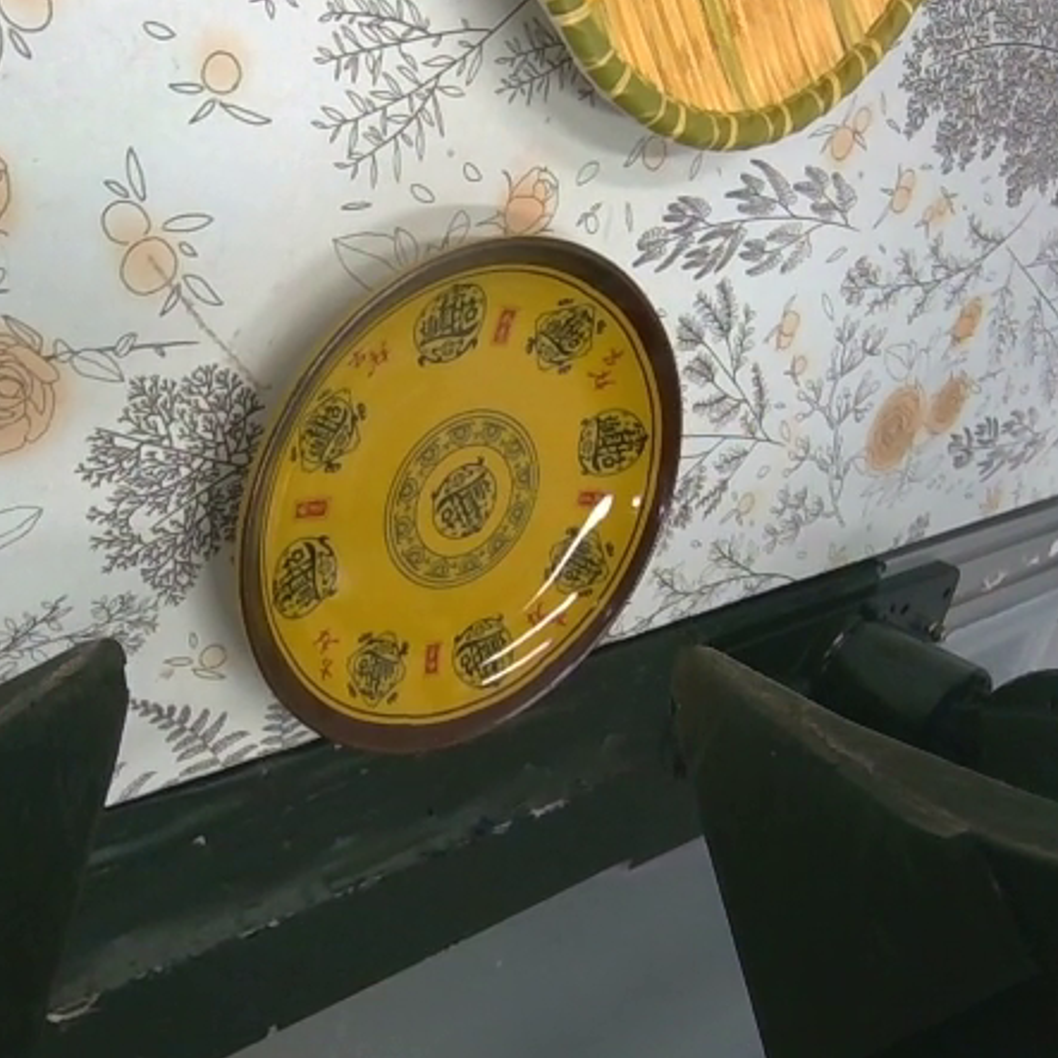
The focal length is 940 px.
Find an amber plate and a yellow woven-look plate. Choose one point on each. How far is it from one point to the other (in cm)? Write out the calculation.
Amber plate: pixel (464, 474), depth ≈ 26.8 cm
Yellow woven-look plate: pixel (720, 58), depth ≈ 24.3 cm
Gap in the image plane ≈ 12.5 cm
Depth gap = 26.8 − 24.3 = 2.5 cm
Distance = √(gap in the image plane² + depth gap²) = √(12.5² + 2.5²) = 12.7 cm
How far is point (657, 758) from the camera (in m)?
0.403
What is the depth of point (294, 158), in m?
0.208
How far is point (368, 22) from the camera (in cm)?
20.4
